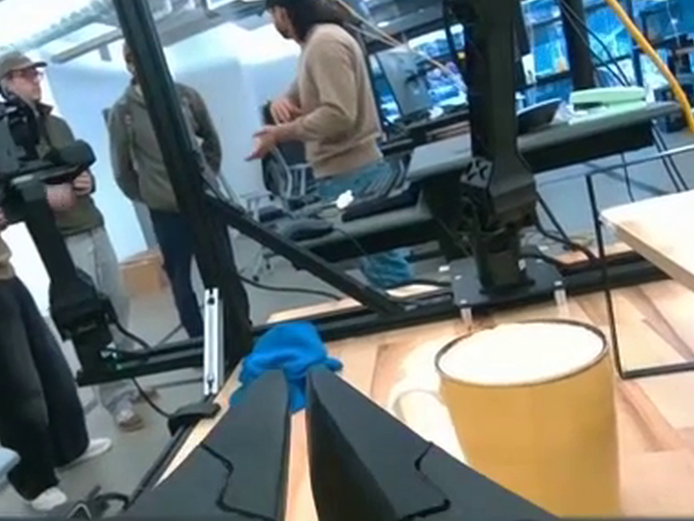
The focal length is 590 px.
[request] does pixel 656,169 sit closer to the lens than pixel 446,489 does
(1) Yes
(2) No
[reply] (2)
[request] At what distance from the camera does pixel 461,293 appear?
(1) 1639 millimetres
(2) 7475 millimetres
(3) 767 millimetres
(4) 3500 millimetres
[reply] (3)
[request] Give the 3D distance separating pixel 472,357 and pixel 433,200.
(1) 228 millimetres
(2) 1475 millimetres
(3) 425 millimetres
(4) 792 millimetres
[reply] (4)
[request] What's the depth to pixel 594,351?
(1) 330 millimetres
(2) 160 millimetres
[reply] (1)
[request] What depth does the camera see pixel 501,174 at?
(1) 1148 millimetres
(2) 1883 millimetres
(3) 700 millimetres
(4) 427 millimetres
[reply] (3)
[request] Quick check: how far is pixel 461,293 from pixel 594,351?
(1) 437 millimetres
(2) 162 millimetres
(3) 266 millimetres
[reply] (1)
